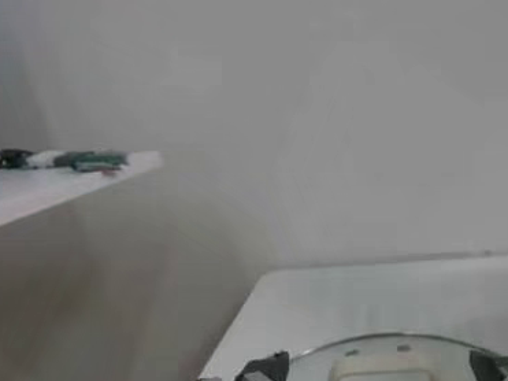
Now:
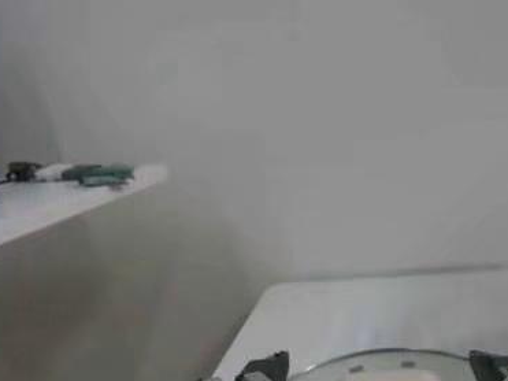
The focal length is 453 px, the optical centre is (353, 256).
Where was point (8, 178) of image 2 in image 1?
[0, 165]
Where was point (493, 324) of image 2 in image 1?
[488, 308]
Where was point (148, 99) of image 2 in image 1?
[140, 85]
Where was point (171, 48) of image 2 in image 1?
[163, 33]
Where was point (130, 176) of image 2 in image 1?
[124, 162]
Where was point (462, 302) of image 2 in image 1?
[457, 287]
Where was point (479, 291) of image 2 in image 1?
[474, 276]
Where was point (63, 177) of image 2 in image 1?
[55, 164]
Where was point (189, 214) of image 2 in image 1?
[183, 202]
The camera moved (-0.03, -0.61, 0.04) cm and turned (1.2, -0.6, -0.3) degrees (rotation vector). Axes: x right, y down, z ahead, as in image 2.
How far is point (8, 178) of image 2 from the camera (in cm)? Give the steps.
Same point in image 1: (0, 165)
Lens distortion: too large to triangulate
Depth by eye: about 55.7 cm
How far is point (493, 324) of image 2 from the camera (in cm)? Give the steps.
Same point in image 1: (488, 308)
Lens distortion: small
With the camera's turn undone = (488, 308) rotated by (-1.2, 0.6, 0.3) degrees = (493, 319)
Parallax in y = 319 - 324 = -5 px, too small to triangulate
Depth by eye: about 53.6 cm
